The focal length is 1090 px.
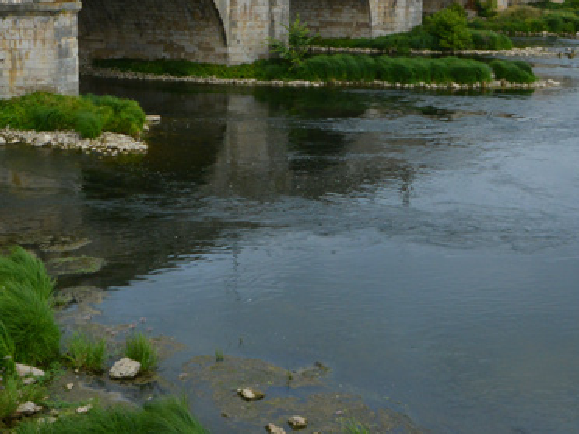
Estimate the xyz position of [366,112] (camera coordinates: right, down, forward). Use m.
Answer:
(2.12, -2.87, 29.89)

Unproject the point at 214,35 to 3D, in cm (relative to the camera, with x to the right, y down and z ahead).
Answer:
(-245, -591, 3502)

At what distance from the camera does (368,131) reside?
26984 mm

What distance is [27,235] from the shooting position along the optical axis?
1743cm

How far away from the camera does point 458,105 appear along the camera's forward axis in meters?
31.4

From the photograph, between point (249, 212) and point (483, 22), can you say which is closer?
point (249, 212)

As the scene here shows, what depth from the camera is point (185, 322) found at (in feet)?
45.2

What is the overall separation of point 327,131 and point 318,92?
21.9 ft

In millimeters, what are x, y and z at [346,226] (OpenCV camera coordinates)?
(954, 148, 18447)

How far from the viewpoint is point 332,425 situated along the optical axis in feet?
36.0

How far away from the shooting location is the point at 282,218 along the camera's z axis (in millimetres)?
19008

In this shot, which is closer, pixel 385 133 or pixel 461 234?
pixel 461 234

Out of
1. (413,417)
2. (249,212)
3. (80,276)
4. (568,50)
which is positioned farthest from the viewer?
(568,50)

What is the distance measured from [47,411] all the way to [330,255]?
6.80m

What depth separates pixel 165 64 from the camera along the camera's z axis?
35.6 m

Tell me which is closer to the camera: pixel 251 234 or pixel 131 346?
pixel 131 346

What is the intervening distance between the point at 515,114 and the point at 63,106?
12.2m

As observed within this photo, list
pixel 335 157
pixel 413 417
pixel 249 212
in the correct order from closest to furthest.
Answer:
1. pixel 413 417
2. pixel 249 212
3. pixel 335 157

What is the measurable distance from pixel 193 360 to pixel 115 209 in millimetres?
7260

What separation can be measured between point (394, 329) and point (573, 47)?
116 ft

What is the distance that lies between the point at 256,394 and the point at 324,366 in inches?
46.8

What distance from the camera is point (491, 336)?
1343 centimetres

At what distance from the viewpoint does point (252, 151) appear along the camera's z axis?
2457cm
